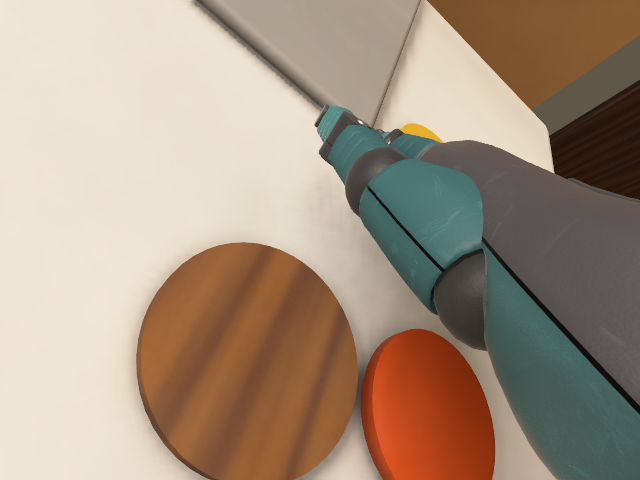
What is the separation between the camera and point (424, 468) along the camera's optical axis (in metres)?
0.167

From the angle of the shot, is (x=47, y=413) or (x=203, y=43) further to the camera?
(x=203, y=43)

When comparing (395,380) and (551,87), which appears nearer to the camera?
(395,380)

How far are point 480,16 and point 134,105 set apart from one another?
1.533m

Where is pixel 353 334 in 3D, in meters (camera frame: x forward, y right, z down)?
(0.192, 0.016, 0.044)

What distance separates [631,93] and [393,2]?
1.451 m

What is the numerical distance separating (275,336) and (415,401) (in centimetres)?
7.0

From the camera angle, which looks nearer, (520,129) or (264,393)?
(264,393)

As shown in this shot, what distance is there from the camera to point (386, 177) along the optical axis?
104mm

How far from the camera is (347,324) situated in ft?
0.607

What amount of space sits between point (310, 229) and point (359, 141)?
0.281 feet

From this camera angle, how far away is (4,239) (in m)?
0.127

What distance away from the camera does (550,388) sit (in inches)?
2.29

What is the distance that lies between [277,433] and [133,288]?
7.2 cm

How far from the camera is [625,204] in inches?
2.66

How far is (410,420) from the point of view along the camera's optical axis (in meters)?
0.173

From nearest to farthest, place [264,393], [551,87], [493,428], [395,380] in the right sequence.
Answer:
[264,393] → [395,380] → [493,428] → [551,87]

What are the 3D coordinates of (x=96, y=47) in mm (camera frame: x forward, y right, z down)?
(178, -97, -83)

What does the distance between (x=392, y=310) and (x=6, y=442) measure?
16.2cm

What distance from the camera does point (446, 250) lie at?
0.083 metres

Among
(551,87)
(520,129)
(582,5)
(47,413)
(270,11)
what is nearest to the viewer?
(47,413)

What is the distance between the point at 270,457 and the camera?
0.459 feet

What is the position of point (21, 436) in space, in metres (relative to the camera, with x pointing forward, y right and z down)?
(0.110, -0.080, 0.053)
